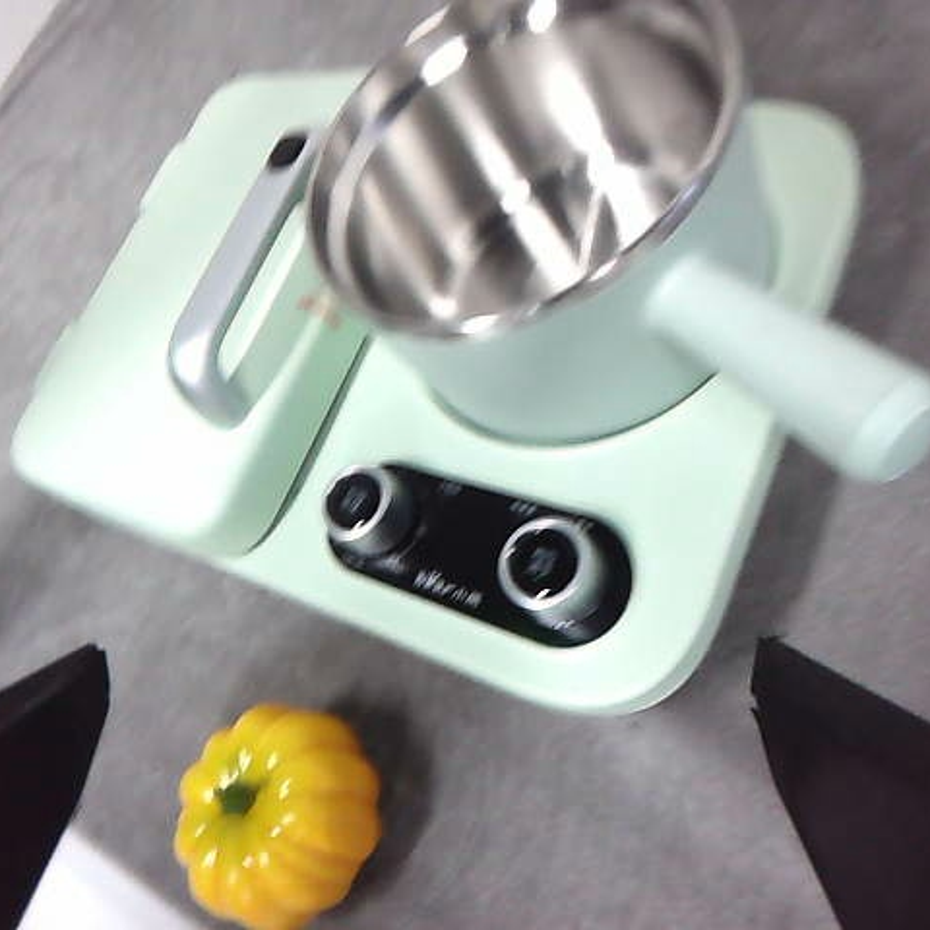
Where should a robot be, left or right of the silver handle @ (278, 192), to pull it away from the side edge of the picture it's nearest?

Right.

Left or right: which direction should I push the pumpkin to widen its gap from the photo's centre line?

Left.

